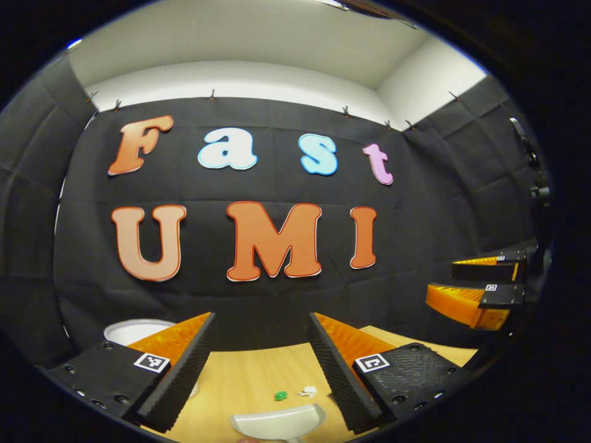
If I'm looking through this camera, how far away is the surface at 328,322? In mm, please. 128 mm
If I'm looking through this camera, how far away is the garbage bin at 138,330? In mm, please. 308 mm
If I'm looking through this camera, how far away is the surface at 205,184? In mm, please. 624 mm
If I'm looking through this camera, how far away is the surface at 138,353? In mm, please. 50 mm
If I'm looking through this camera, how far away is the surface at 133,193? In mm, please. 524 mm
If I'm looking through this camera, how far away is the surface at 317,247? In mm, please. 736 mm
